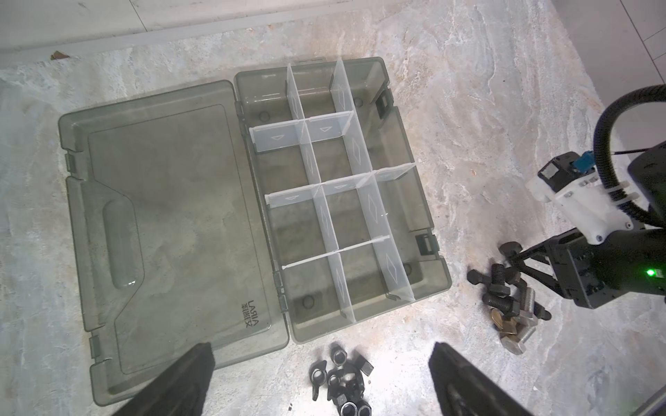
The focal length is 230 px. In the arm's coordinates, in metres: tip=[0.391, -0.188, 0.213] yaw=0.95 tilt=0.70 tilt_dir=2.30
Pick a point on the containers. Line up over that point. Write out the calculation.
Containers: at (326, 219)
Where the gripper would land: (290, 301)
Error right in the image: about 0.038 m
Error up in the image: about 0.088 m
Image right, in the arm's axes = (cos(yaw), sin(yaw)) = (cos(0.95), sin(0.95)) = (0.582, 0.813)
Image up, in the arm's axes = (-sin(yaw), cos(yaw)) = (-0.813, 0.582)
Move = error right * image right + error up * image up = 0.038 * (0.582, 0.813) + 0.088 * (-0.813, 0.582) = (-0.049, 0.082) m
Target = tip + move = (0.391, -0.188) + (-0.049, 0.082) = (0.342, -0.106) m
Distance to move = sqrt((-0.049)^2 + 0.082^2) = 0.096 m
Lined up before the move (within 0.02 m)? 0.096 >= 0.02, so no
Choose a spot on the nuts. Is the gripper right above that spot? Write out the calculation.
Nuts: at (342, 378)
Where the gripper would land: (290, 301)
Error right in the image: about 0.065 m
Error up in the image: about -0.086 m
Image right, in the arm's axes = (cos(yaw), sin(yaw)) = (cos(0.95), sin(0.95)) = (0.582, 0.813)
Image up, in the arm's axes = (-sin(yaw), cos(yaw)) = (-0.813, 0.582)
Move = error right * image right + error up * image up = 0.065 * (0.582, 0.813) + (-0.086) * (-0.813, 0.582) = (0.108, 0.003) m
Target = tip + move = (0.391, -0.188) + (0.108, 0.003) = (0.499, -0.185) m
Distance to move = sqrt(0.108^2 + 0.003^2) = 0.108 m
Lined up (within 0.02 m)? 0.108 >= 0.02, so no
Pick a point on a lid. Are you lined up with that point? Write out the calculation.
Lid: at (162, 216)
Where the gripper would land: (290, 301)
Error right in the image: about -0.153 m
Error up in the image: about 0.094 m
Image right, in the arm's axes = (cos(yaw), sin(yaw)) = (cos(0.95), sin(0.95)) = (0.582, 0.813)
Image up, in the arm's axes = (-sin(yaw), cos(yaw)) = (-0.813, 0.582)
Move = error right * image right + error up * image up = -0.153 * (0.582, 0.813) + 0.094 * (-0.813, 0.582) = (-0.165, -0.070) m
Target = tip + move = (0.391, -0.188) + (-0.165, -0.070) = (0.226, -0.258) m
Distance to move = sqrt((-0.165)^2 + (-0.070)^2) = 0.179 m
Lined up (within 0.02 m)? 0.179 >= 0.02, so no
